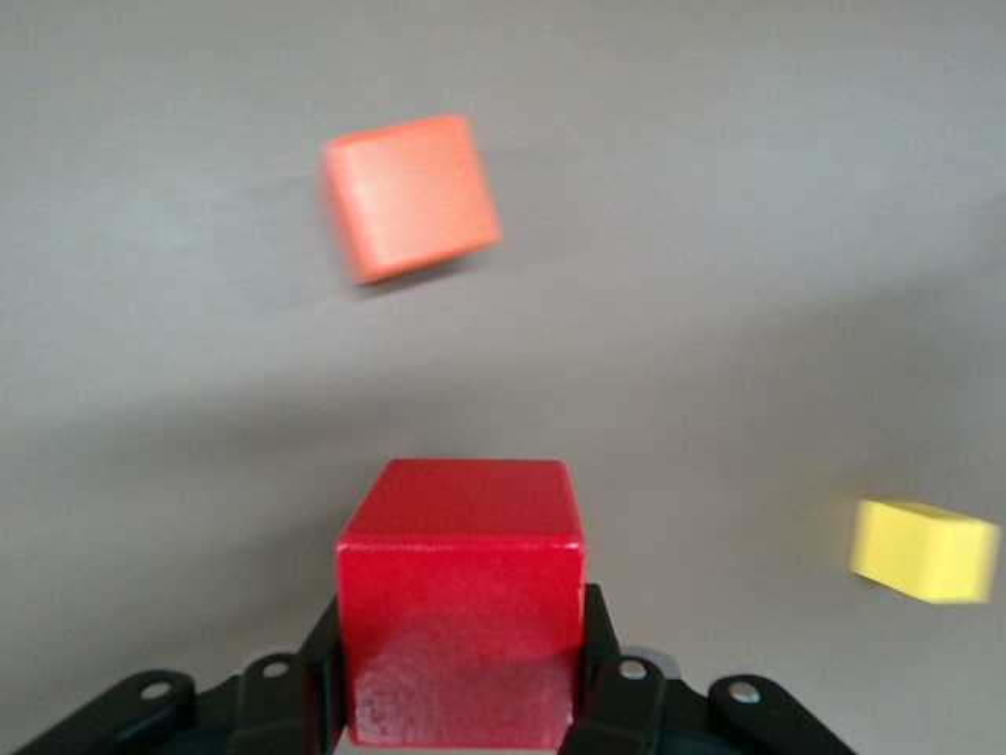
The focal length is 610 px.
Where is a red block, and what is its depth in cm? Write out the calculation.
Location: (459, 554)
Opposite edges: (338, 601), (581, 604)
Size in pixels = √((581 − 338)² + (604 − 601)²) = 243 px
Actual size ≈ 5.1 cm
Distance = focal length × actual size / size in pixels = 610 × 5.1 / 243 = 12.8 cm
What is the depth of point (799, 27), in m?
0.35
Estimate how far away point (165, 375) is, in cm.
24.4
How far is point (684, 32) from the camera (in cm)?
32.0
